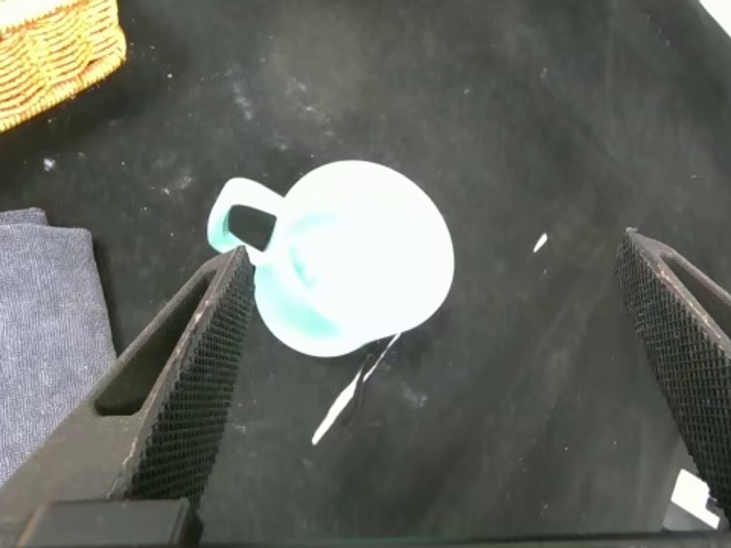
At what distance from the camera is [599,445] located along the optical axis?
33.6cm

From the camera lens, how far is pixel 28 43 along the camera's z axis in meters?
0.231

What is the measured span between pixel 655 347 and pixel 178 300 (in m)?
0.098

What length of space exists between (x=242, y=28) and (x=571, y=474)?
0.371 m

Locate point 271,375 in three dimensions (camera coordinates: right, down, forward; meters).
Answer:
(-0.050, 0.055, 0.271)

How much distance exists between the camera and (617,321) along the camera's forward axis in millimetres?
380

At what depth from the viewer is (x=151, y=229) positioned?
0.271m

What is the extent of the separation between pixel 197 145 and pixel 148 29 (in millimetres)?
82

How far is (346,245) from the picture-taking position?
0.206 meters

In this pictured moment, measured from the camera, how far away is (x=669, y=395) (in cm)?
9.6

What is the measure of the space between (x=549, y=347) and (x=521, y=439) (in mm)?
70

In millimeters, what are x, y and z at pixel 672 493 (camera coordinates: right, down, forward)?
(229, 164, 351)

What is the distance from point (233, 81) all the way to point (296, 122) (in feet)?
0.150

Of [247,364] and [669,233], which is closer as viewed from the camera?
[247,364]

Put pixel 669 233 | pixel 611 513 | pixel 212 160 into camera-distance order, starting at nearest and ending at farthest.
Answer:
pixel 212 160
pixel 611 513
pixel 669 233

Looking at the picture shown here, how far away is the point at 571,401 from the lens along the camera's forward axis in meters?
0.339

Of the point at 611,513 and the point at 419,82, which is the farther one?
the point at 419,82

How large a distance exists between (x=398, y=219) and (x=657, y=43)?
501mm

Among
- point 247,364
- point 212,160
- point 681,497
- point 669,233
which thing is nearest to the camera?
point 247,364

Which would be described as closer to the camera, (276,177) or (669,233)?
(276,177)

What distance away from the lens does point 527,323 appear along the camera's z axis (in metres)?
0.346

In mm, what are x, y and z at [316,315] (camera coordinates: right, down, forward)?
(-20, 17, 203)

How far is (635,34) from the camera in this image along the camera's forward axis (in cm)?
51.8
